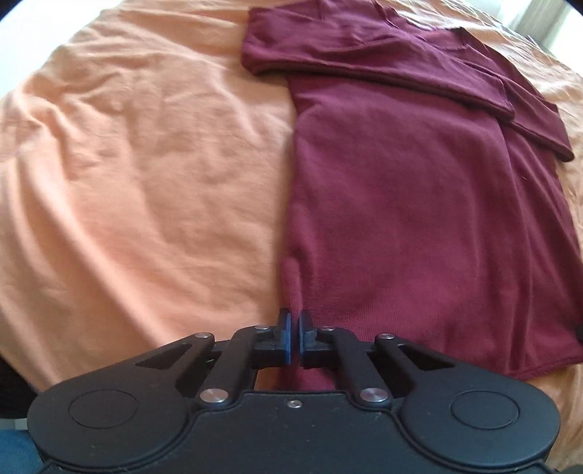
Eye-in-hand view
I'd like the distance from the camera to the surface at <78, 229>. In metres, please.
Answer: 0.155
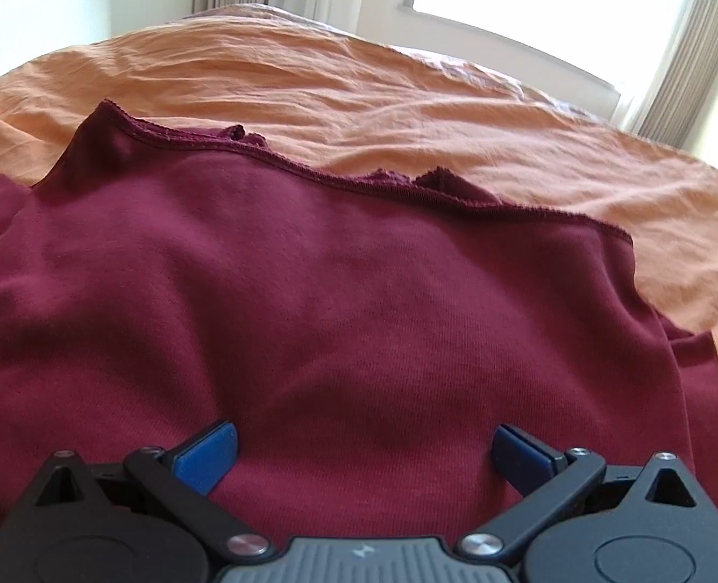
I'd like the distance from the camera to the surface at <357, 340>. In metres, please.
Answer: 0.164
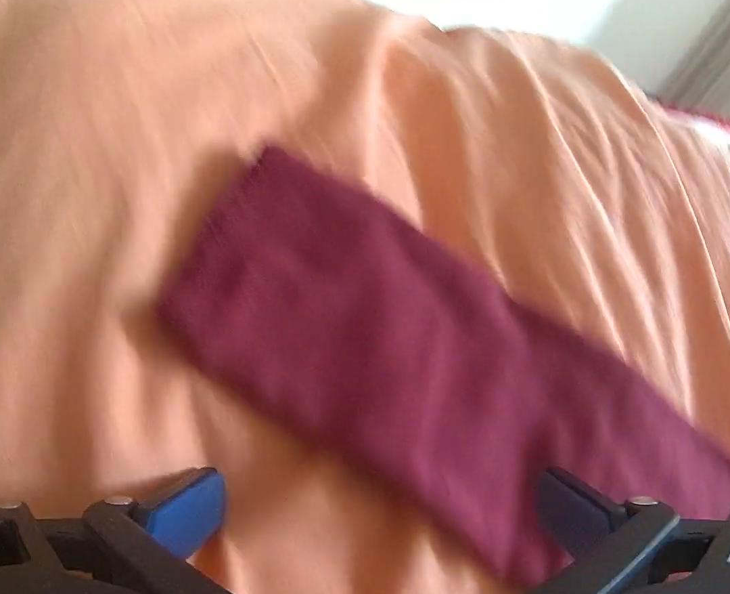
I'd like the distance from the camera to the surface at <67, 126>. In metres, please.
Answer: 0.172
